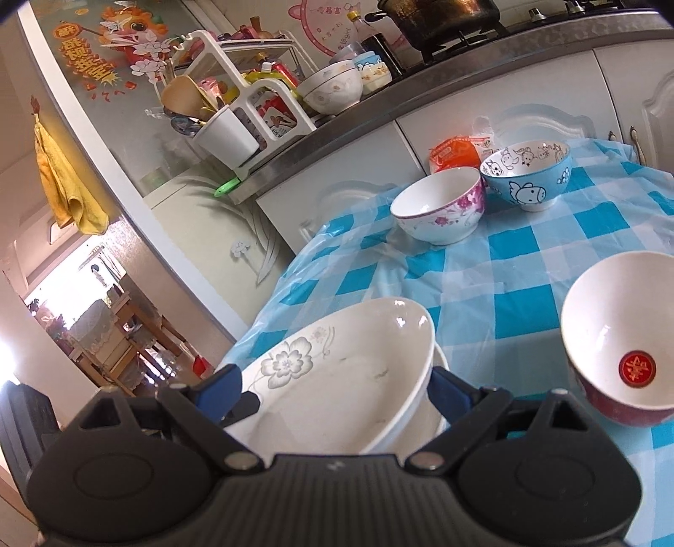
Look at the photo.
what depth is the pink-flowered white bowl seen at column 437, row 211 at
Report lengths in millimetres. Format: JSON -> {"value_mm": 297}
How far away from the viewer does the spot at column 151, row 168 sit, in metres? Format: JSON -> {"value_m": 0.577}
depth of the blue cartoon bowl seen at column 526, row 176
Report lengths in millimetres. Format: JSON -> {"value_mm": 245}
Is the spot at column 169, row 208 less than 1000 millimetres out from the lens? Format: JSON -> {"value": true}
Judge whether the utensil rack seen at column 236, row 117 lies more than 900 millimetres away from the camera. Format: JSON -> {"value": false}
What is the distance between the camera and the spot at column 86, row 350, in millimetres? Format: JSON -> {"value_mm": 1646}
